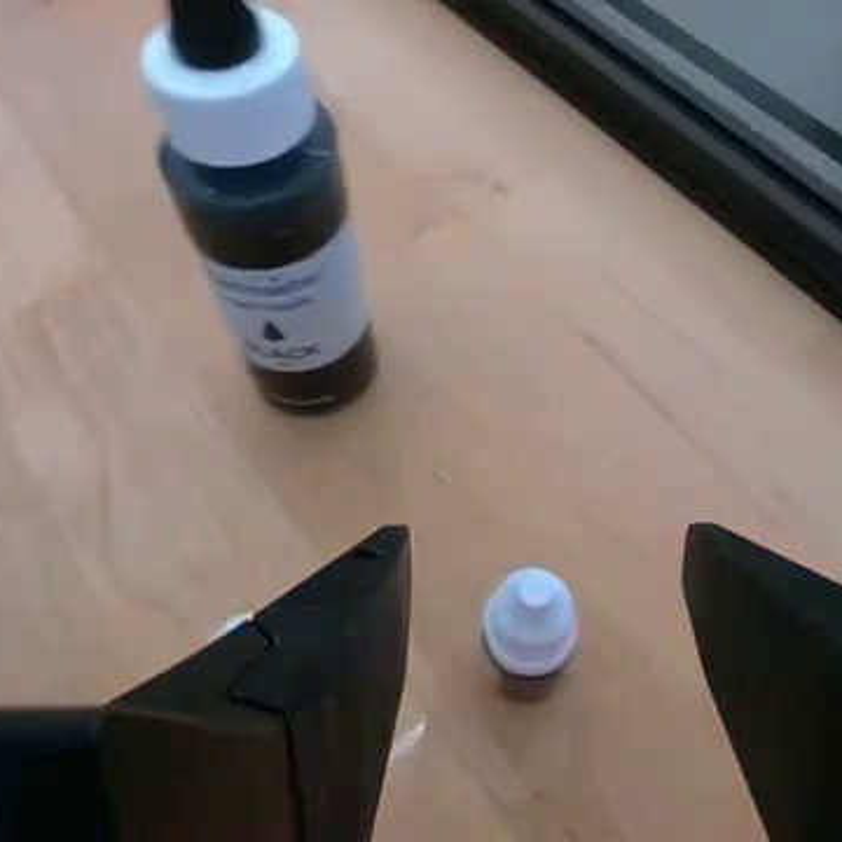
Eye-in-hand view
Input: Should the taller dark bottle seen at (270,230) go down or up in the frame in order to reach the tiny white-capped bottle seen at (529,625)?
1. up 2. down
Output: 2.
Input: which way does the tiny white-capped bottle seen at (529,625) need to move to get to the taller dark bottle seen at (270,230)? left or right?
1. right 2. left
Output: 2.
